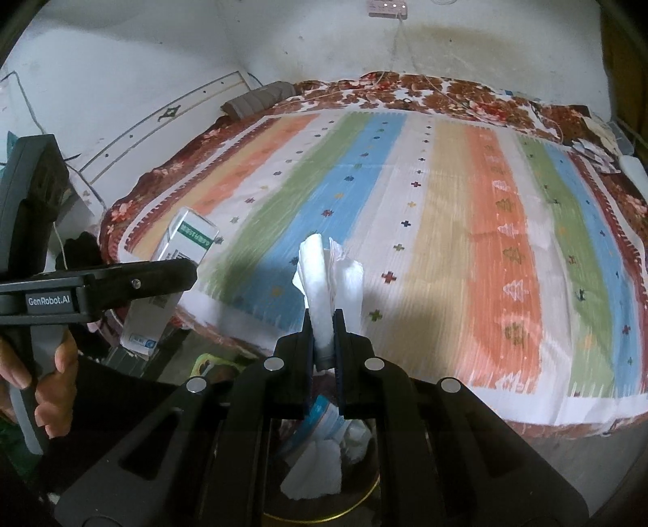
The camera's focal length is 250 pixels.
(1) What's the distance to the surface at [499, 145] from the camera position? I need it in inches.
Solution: 21.2 inches
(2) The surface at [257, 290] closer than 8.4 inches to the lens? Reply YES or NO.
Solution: NO
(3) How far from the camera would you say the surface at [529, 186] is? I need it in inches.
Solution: 16.0 inches
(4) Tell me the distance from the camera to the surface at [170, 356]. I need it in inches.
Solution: 34.9 inches
